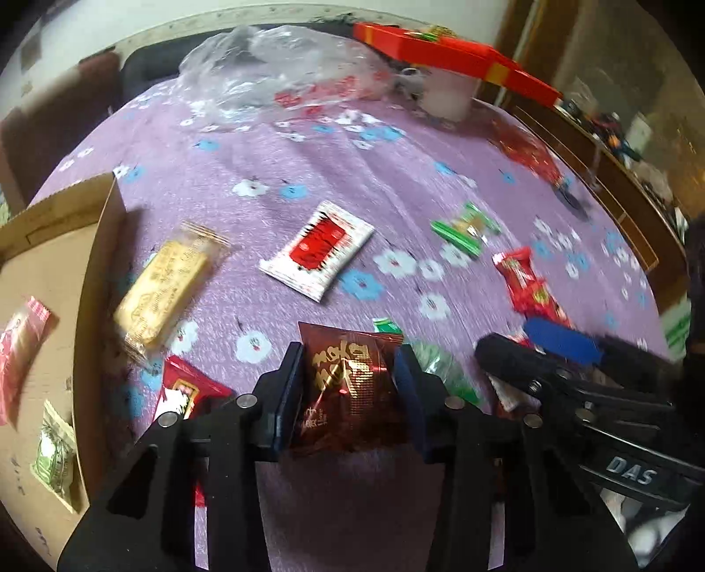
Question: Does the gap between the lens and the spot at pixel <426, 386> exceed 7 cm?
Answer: yes

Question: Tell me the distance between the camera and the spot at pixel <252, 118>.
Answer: approx. 23.5 cm

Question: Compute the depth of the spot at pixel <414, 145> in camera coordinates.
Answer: approx. 23.5 cm

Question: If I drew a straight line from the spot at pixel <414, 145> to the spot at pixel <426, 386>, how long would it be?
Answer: approx. 23.1 cm

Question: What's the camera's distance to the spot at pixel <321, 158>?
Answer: approx. 21.9 cm

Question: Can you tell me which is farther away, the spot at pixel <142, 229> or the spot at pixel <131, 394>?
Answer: the spot at pixel <142, 229>

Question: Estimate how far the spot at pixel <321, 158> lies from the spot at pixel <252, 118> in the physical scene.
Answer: approx. 10.4 cm

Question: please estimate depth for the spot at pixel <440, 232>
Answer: approx. 19.0 cm

